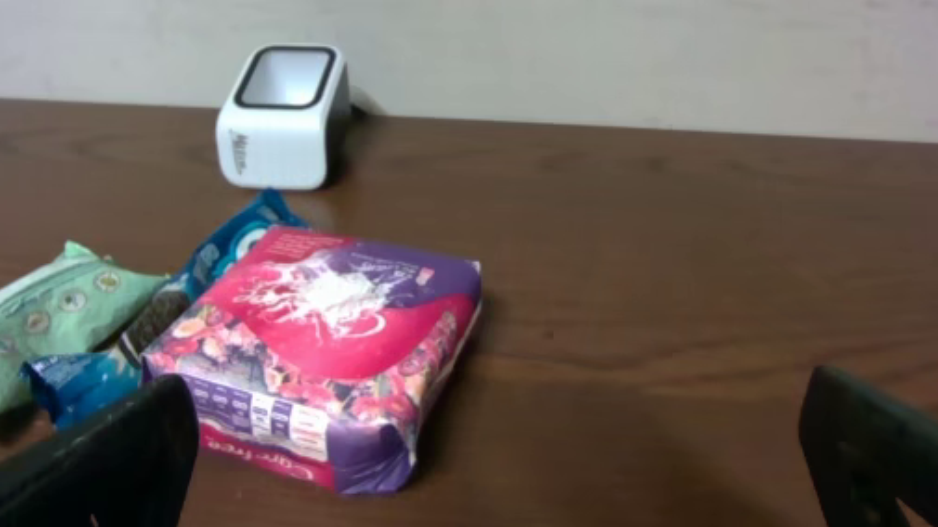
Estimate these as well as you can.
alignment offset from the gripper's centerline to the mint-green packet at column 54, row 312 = 0.23 metres to the left, then 0.11 metres down
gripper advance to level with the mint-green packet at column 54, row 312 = 0.19 metres
